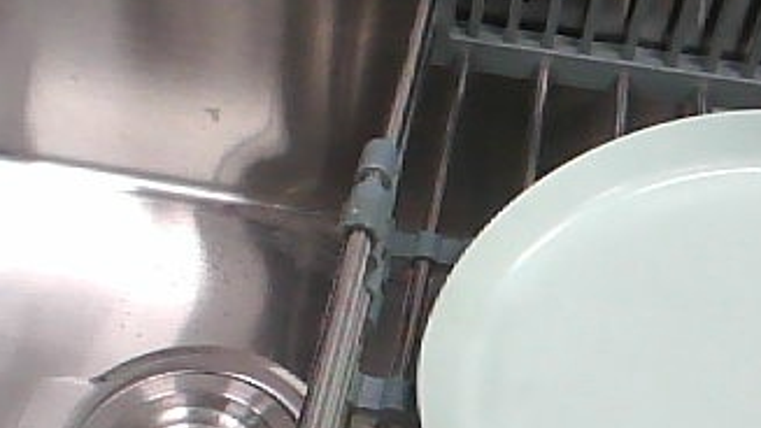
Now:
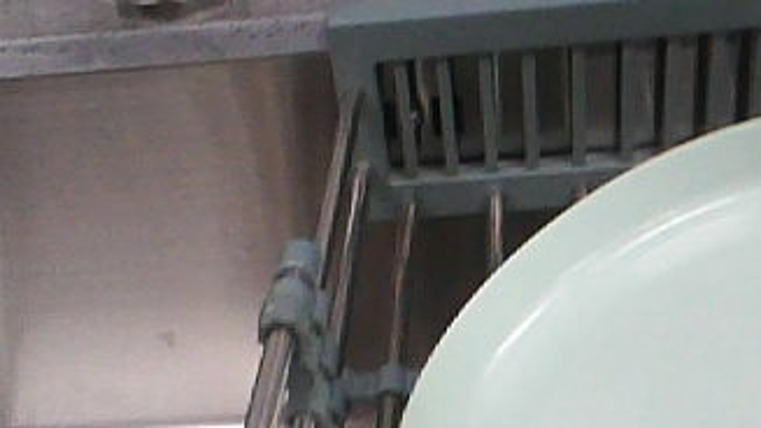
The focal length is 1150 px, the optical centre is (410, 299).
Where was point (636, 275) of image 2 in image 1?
[657, 214]
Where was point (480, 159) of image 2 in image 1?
[539, 30]
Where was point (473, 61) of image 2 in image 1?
out of view
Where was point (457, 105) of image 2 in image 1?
out of view
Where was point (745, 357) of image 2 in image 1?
[730, 320]
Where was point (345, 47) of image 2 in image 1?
out of view
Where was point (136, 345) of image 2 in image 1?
[178, 114]
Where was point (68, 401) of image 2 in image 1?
[104, 146]
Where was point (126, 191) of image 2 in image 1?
out of view
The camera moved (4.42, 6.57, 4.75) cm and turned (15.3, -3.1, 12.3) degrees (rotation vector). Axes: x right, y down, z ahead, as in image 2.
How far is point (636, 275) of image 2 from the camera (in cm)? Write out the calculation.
Same point in image 1: (657, 214)
Lens distortion: small
With the camera's turn undone = (657, 214) rotated by (-15.3, 3.1, -12.3) degrees = (735, 463)
Shift in y = 463 − 275 = 188 px
Pixels from centre = 463 − 299 = 164 px
Depth = (focal length × move down − pixels from centre × move ahead) / shift = (1150 × 6.57 − 164 × 4.75) / 188 = (7555.5 − 779) / 188 = 6776.5 / 188 = 36.0 cm
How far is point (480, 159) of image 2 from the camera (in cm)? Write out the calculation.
Same point in image 1: (539, 30)
Lens distortion: small
With the camera's turn undone = (539, 30) rotated by (-15.3, 3.1, -12.3) degrees = (571, 312)
Shift in y = 312 − 159 = 153 px
Pixels from centre = 312 − 299 = 13 px
Depth = (focal length × move down − pixels from centre × move ahead) / shift = (1150 × 6.57 − 13 × 4.75) / 153 = (7555.5 − 61.75) / 153 = 7493.75 / 153 = 49.0 cm
